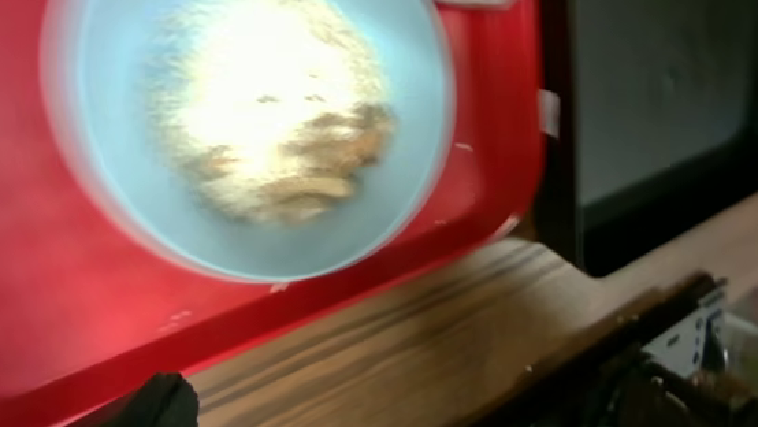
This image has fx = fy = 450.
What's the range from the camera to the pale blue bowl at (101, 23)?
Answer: Around 12.6 centimeters.
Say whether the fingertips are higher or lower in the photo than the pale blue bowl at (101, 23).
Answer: The fingertips are lower in the photo.
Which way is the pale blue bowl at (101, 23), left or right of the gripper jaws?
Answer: Left, no doubt.
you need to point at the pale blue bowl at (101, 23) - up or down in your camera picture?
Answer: Shift up, then it points at the pale blue bowl at (101, 23).
